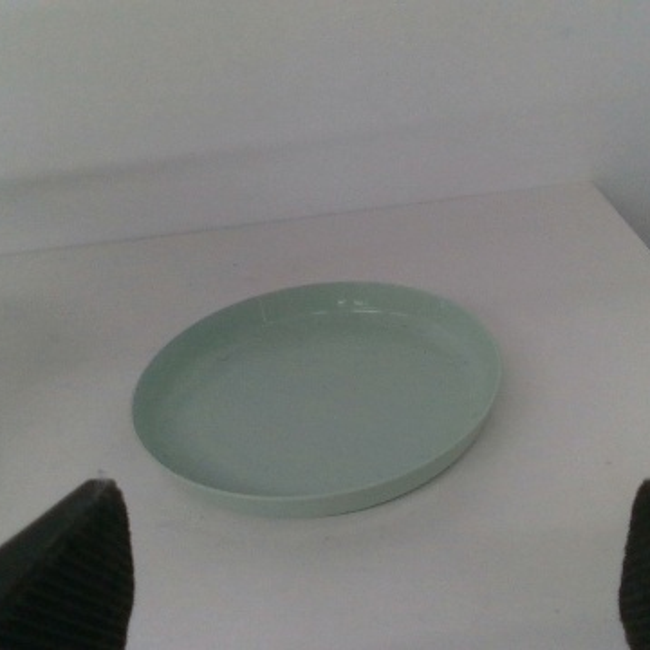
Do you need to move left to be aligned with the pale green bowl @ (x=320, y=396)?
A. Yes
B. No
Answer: A
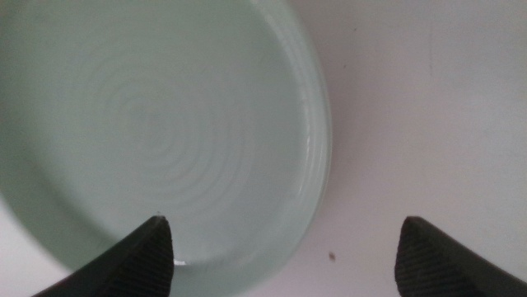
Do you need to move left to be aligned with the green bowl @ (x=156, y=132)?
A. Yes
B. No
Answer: A
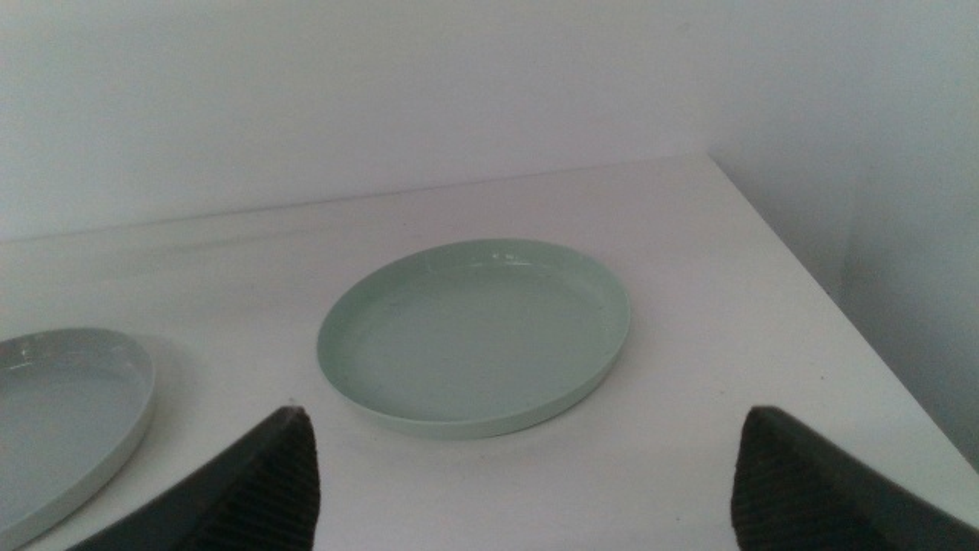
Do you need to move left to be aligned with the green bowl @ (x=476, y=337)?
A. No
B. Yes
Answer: B
